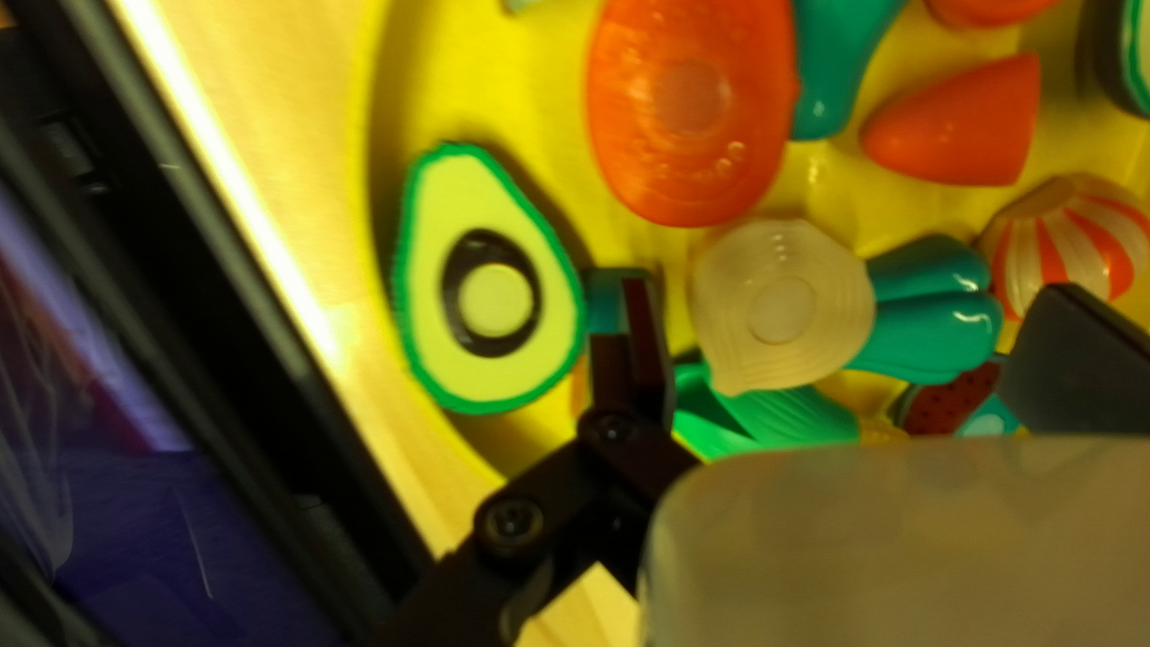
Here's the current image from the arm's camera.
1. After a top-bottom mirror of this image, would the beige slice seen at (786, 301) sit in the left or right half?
right
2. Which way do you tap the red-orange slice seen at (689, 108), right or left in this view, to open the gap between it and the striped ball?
left
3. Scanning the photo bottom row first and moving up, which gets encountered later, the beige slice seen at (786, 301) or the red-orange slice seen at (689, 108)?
the red-orange slice
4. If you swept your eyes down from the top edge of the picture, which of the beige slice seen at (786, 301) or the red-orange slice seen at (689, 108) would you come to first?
the red-orange slice
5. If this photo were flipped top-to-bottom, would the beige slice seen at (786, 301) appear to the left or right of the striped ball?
left
